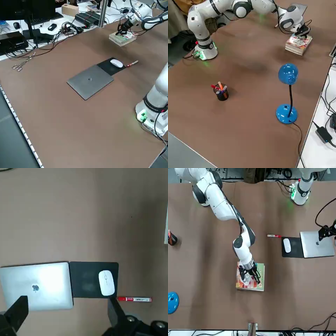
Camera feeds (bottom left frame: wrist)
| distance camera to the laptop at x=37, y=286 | 58.1 cm |
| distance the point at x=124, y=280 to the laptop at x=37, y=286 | 37.9 cm |
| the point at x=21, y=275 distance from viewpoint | 57.3 cm |
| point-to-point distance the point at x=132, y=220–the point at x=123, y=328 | 53.0 cm |
